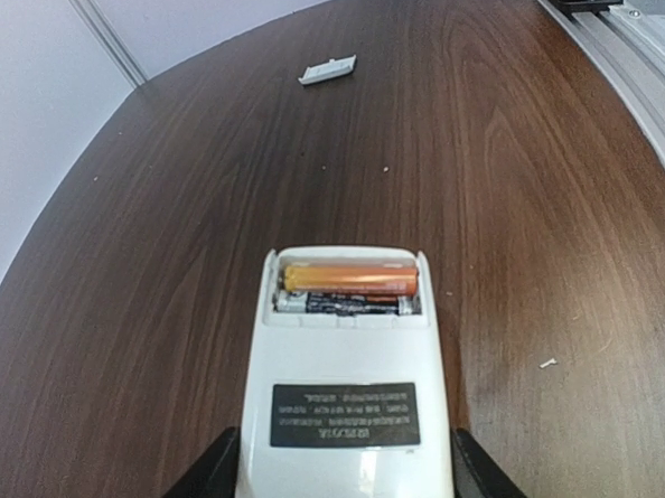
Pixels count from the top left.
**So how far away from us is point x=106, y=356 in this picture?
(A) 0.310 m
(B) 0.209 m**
B

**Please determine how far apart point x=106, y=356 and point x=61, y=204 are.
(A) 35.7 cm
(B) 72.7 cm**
A

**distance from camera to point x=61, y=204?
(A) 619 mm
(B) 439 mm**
B

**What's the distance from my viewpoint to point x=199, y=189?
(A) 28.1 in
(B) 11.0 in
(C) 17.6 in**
B

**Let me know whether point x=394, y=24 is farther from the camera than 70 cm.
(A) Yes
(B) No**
B

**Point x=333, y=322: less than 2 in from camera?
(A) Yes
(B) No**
B

